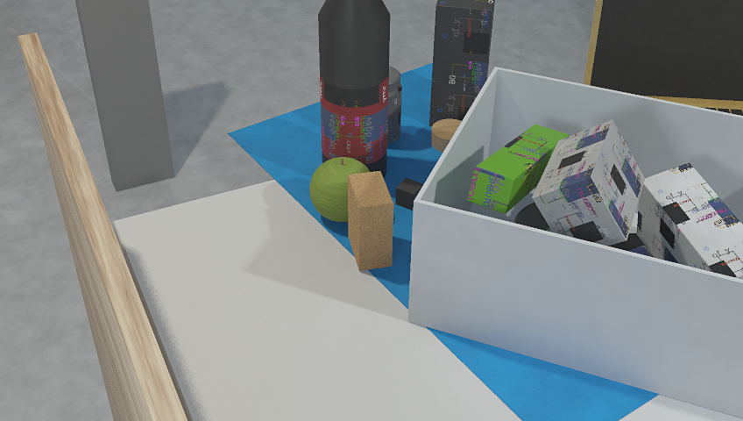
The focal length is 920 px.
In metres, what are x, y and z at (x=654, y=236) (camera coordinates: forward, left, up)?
(1.067, -0.326, -0.030)

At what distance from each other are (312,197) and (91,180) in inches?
15.60

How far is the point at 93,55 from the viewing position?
7.755 feet

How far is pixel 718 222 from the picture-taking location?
98.9cm

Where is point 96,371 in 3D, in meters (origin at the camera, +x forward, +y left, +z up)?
(2.096, 0.623, -0.365)

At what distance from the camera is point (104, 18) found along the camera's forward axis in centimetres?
232.1

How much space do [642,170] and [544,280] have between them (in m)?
0.304

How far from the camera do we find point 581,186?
895 millimetres

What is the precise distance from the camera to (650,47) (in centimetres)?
135.6

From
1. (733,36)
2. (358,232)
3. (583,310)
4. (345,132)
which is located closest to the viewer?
(583,310)

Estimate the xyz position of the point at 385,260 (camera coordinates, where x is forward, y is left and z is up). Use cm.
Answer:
(110.5, -1.7, -6.0)

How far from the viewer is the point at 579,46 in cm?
334.2

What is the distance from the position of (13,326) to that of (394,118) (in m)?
1.336

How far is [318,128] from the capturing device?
4.434 ft

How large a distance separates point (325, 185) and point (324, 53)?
6.36 inches

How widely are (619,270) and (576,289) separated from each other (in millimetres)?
52

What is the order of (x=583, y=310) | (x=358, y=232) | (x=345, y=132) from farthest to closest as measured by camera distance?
(x=345, y=132), (x=358, y=232), (x=583, y=310)

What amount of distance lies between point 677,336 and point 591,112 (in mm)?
335

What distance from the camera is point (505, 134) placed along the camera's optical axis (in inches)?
47.30

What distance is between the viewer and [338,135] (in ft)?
3.889

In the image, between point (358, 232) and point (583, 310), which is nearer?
point (583, 310)

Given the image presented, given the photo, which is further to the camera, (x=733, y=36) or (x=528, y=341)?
(x=733, y=36)

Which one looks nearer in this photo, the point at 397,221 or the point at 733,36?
the point at 397,221
